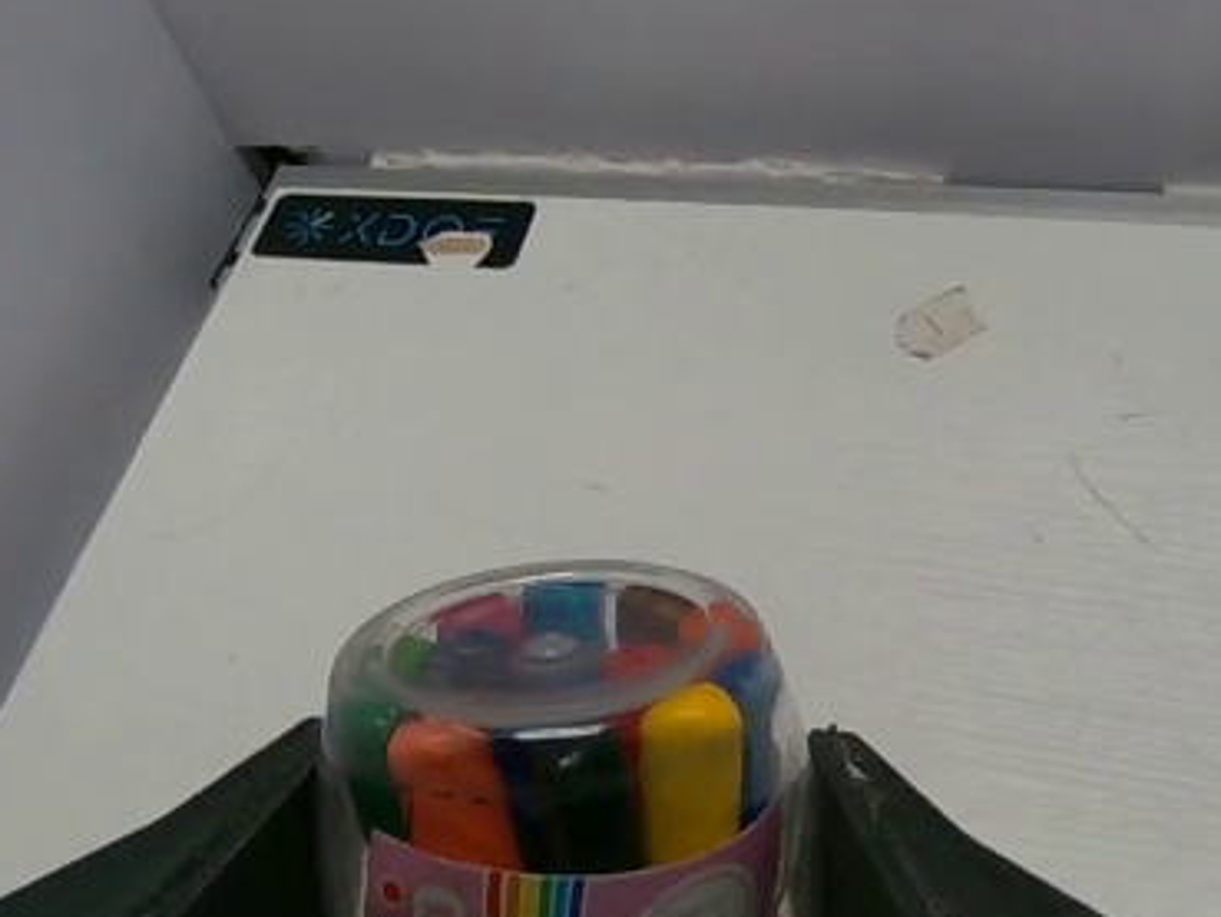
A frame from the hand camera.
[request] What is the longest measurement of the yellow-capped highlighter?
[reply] 1.5 cm
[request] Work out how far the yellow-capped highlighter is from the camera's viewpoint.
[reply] 11.2 cm
